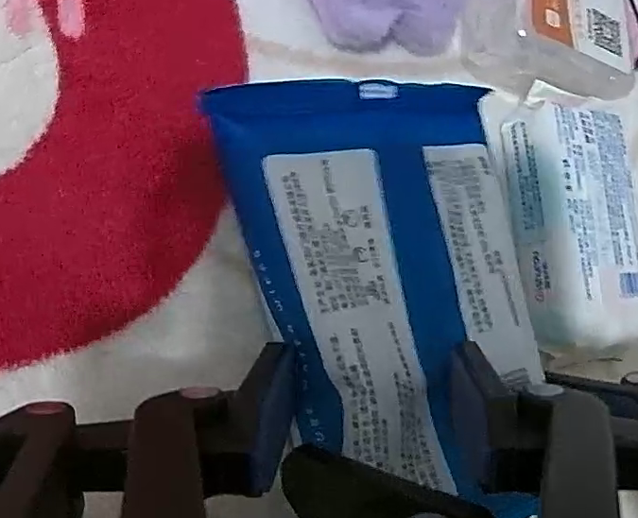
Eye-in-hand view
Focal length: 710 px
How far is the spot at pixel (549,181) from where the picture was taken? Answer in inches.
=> roughly 8.3in
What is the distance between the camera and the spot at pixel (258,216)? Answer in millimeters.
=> roughly 161mm
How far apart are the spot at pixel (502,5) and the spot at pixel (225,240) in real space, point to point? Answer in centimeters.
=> roughly 11.6cm
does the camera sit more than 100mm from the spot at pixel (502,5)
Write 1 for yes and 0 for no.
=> 1
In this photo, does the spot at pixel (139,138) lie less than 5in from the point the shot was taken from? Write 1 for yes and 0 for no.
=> 0
